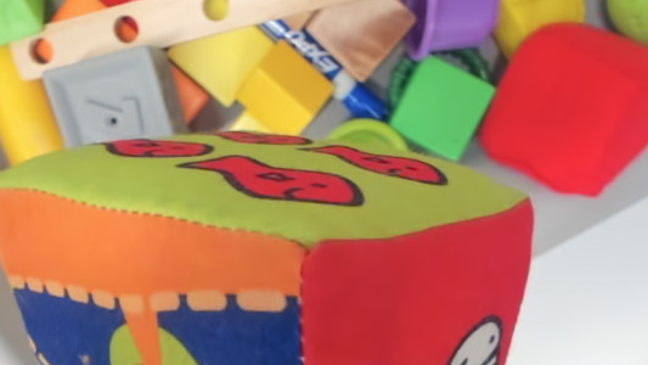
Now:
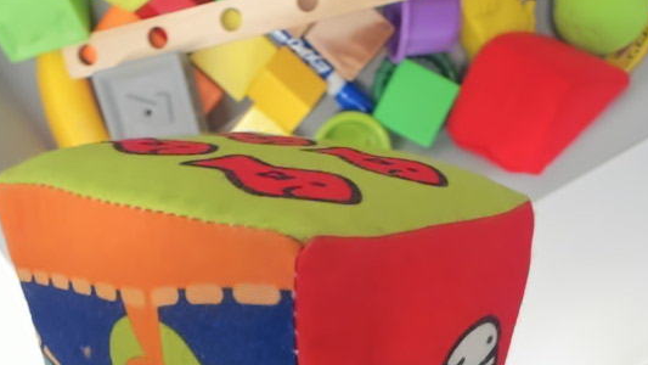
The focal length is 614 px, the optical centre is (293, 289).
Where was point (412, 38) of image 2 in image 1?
[439, 29]
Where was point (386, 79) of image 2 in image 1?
[404, 80]
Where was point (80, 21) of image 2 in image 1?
[32, 10]
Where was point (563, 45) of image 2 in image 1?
[620, 39]
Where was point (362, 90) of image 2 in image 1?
[376, 93]
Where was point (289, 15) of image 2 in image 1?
[287, 1]
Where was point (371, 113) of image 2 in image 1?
[387, 121]
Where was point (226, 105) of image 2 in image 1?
[212, 111]
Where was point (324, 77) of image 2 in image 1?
[330, 77]
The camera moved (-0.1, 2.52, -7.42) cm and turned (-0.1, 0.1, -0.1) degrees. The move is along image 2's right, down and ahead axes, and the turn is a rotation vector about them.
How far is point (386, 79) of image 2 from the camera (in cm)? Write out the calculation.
Match in image 1: (404, 80)
Lens distortion: small
Without the rotation = (404, 80) rotated by (0.1, -0.1, 0.1) degrees = (403, 79)
Disparity in x = 403 − 386 = 17 px
Pixels from centre = 403 − 293 = 110 px
Depth = (focal length × move right − pixels from centre × move ahead) / disparity = (614 × (-0.1) − 110 × (-7.42)) / 17 = (-61.4 − (-816.2)) / 17 = 754.8 / 17 = 44.4 cm
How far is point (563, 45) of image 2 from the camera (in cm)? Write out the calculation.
Match in image 1: (620, 39)
Lens distortion: small
Without the rotation = (620, 39) rotated by (0.1, -0.1, 0.1) degrees = (619, 39)
Disparity in x = 619 − 563 = 56 px
Pixels from centre = 619 − 293 = 326 px
Depth = (focal length × move right − pixels from centre × move ahead) / disparity = (614 × (-0.1) − 326 × (-7.42)) / 56 = (-61.4 − (-2418.92)) / 56 = 2357.52 / 56 = 42.1 cm
